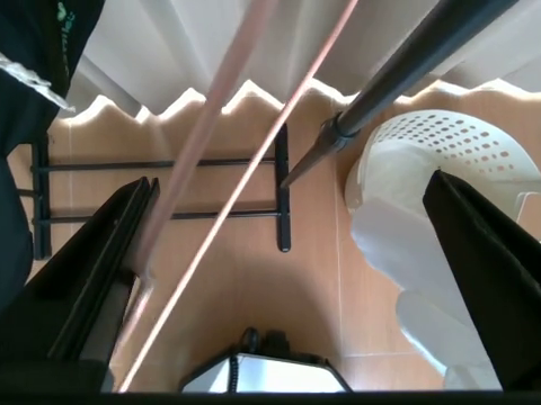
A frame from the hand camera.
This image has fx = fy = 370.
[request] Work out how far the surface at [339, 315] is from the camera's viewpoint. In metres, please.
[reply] Close to 1.176 metres.
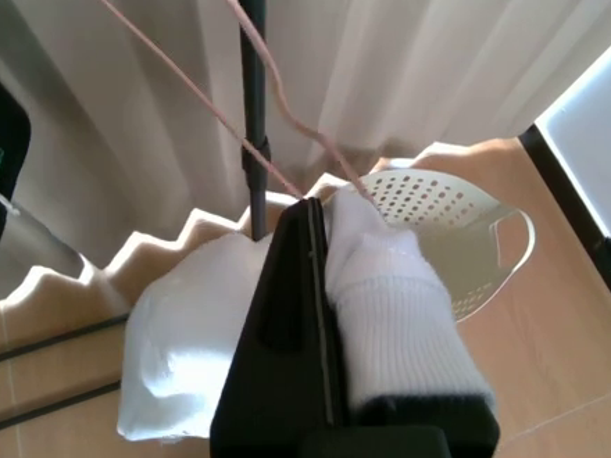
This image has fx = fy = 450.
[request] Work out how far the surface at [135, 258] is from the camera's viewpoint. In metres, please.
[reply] Close to 1.303 metres.
